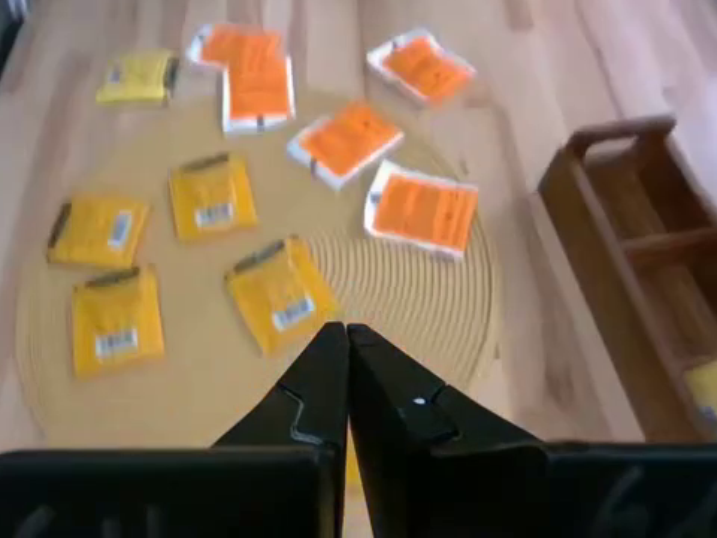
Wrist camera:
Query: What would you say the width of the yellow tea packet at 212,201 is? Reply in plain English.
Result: In reality, the yellow tea packet at 212,201 is 6.5 cm wide.
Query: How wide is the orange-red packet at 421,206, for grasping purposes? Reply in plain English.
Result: To grasp the orange-red packet at 421,206, the gripper must open about 8.1 cm.
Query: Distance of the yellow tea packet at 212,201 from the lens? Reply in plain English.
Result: Along the camera's viewing axis, the yellow tea packet at 212,201 is 39.8 cm out.
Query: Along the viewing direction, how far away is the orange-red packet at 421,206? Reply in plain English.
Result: The estimated depth of the orange-red packet at 421,206 from the camera is 37.4 cm.
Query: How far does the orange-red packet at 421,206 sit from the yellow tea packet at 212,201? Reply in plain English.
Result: As the crow flies, the yellow tea packet at 212,201 to the orange-red packet at 421,206 is 16.8 cm.
